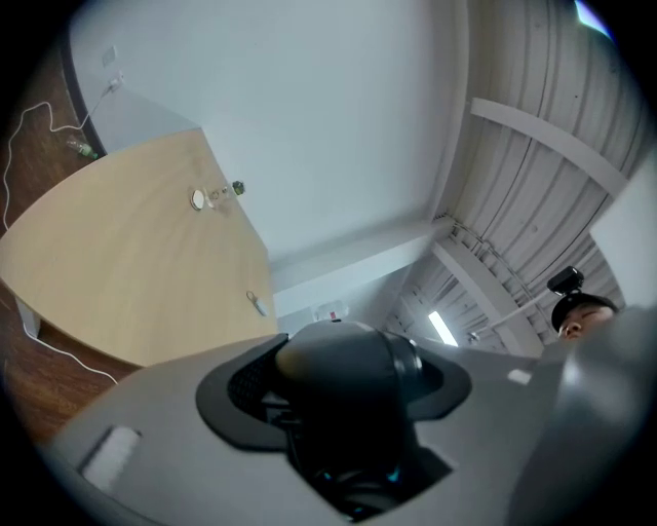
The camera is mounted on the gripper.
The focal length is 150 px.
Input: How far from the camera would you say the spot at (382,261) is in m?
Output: 1.50 metres
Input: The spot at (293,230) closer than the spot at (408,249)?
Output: yes
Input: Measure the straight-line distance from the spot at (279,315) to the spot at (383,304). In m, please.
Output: 2.48 metres
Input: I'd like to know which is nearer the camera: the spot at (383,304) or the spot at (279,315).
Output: the spot at (279,315)
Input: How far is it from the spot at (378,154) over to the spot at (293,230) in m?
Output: 0.82 metres
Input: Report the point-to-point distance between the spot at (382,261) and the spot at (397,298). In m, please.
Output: 2.10 metres
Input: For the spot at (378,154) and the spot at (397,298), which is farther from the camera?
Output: the spot at (397,298)
